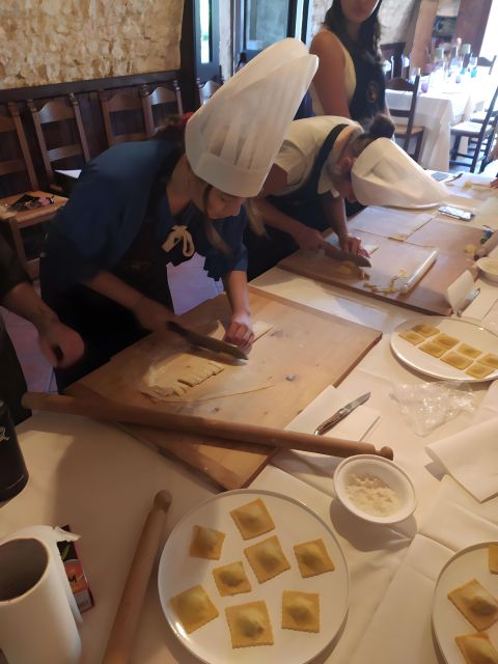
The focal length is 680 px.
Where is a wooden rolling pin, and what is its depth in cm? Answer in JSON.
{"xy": [199, 426], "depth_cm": 119.2}
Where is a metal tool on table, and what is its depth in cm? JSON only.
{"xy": [206, 341], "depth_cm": 142.2}
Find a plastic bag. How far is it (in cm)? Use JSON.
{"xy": [433, 404], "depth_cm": 130.2}
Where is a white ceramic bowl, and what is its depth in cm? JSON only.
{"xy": [385, 476], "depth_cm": 112.4}
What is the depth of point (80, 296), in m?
1.514
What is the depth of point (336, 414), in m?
1.269
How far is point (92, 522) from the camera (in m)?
1.072
